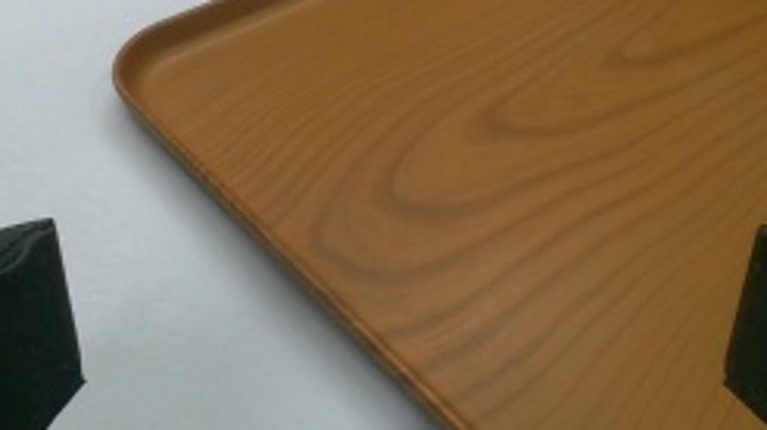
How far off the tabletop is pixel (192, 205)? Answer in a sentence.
It's 0.000 m up.

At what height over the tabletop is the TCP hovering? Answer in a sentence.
The drop is 0.074 m.

